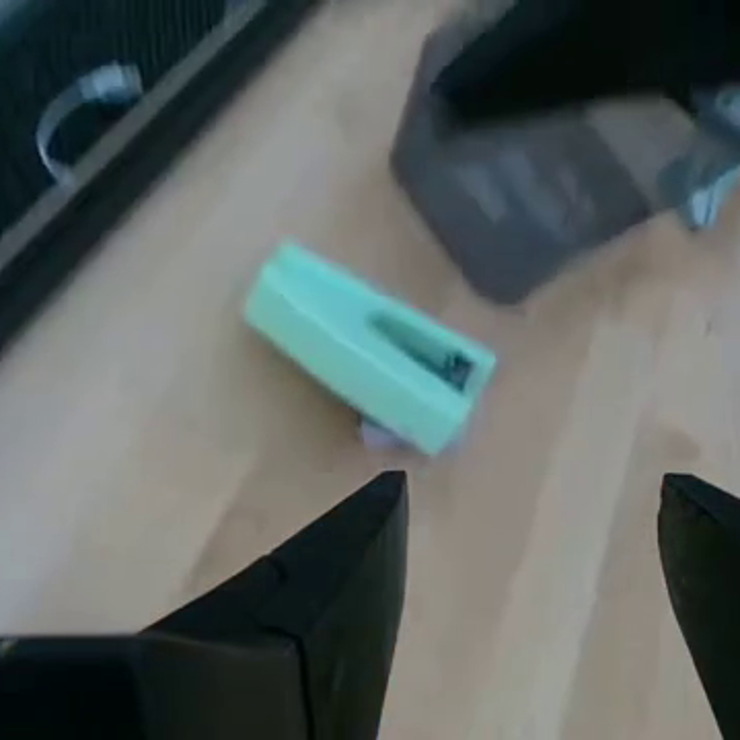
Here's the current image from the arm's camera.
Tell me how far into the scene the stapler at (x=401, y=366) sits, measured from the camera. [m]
0.302
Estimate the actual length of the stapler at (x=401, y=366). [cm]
11.5
